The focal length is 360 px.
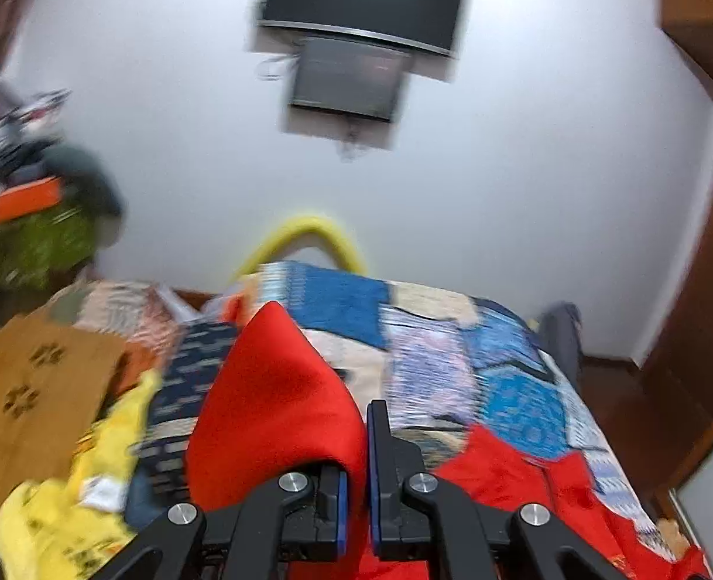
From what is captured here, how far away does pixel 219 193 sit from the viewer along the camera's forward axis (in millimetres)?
1285

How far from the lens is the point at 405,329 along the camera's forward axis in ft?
2.26

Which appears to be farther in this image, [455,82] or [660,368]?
[660,368]

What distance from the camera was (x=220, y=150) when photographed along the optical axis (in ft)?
3.98

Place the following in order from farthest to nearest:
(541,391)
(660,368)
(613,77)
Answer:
(660,368)
(613,77)
(541,391)

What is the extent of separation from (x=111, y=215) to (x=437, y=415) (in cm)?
148.7

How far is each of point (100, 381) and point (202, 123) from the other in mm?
1021

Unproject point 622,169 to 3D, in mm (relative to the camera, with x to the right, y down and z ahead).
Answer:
(1250, -608, 1283)

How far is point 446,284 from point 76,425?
4.626 ft

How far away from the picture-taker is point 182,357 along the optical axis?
0.31 metres

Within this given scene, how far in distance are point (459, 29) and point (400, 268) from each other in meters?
1.00

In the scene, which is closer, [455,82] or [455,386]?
[455,386]

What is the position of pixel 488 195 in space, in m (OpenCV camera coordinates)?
(0.530, -0.388, 1.350)

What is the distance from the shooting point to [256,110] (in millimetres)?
1159

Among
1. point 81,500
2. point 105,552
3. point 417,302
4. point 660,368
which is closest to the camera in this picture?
point 105,552

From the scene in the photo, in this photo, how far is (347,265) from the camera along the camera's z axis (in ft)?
4.72

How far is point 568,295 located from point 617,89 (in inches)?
42.14

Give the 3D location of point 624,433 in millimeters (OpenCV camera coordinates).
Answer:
(1294, 654, 1259)

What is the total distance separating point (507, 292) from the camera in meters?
1.55

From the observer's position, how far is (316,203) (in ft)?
4.38

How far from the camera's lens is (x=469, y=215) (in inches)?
54.53

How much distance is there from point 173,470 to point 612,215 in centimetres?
187.8

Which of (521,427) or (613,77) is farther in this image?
(613,77)
